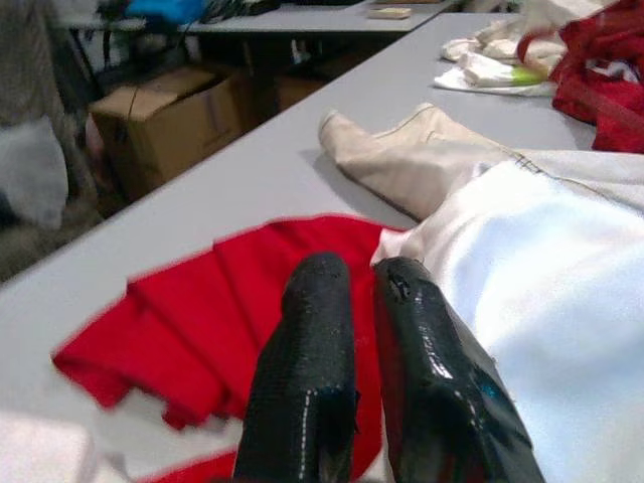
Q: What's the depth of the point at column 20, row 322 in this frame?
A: 32.8 cm.
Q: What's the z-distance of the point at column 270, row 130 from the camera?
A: 56.6 cm.
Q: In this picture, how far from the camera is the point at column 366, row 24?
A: 101.0 cm.
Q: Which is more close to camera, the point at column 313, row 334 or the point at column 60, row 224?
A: The point at column 313, row 334.
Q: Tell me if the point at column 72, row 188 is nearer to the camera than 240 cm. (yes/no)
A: Yes.
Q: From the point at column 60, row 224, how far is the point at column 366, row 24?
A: 87.1 cm.
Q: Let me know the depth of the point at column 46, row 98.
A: 92.6 cm.
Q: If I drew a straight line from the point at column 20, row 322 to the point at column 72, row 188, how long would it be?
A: 76.4 cm.
